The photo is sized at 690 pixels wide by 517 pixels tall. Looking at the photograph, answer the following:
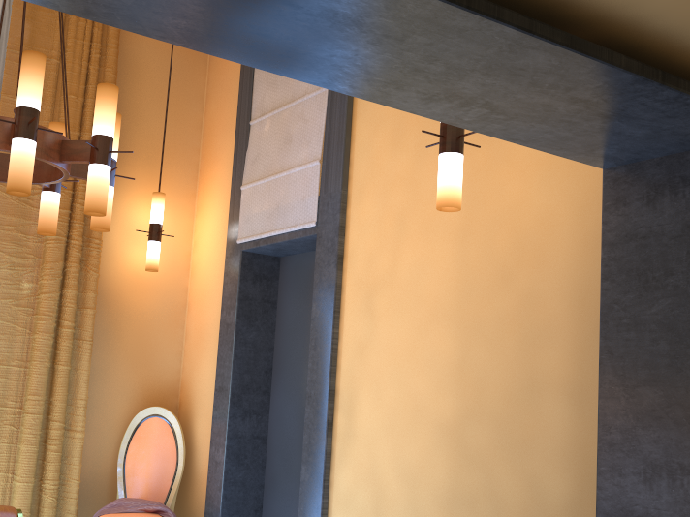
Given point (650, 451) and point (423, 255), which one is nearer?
point (650, 451)

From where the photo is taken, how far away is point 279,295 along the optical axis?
546 cm

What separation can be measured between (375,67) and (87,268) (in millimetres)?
3740

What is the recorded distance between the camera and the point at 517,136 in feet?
8.60

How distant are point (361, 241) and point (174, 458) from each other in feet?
7.03

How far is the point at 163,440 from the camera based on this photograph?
5.51m

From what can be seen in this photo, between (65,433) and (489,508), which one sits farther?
(65,433)

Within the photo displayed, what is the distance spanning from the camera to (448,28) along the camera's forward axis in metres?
1.89

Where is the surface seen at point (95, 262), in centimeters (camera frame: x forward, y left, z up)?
(541, 160, -3)

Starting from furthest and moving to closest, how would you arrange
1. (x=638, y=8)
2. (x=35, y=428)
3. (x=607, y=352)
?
(x=35, y=428)
(x=607, y=352)
(x=638, y=8)

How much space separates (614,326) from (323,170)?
225cm

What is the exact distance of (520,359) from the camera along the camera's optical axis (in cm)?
339

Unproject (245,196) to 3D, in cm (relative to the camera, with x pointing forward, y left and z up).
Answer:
(538, 62, 39)

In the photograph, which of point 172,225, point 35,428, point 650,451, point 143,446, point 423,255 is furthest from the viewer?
point 172,225

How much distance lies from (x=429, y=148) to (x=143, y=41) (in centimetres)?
284

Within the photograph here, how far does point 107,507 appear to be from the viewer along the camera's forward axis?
516 cm

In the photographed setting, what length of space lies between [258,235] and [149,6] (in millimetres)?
3340

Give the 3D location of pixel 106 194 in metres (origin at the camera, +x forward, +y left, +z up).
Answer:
(3.37, 0.95, 0.26)

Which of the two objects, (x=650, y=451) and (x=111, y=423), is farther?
(x=111, y=423)

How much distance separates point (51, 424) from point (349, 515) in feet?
6.88

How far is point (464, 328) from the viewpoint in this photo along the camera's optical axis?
3675 millimetres

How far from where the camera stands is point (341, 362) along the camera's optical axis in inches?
172

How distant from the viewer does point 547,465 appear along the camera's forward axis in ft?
10.5
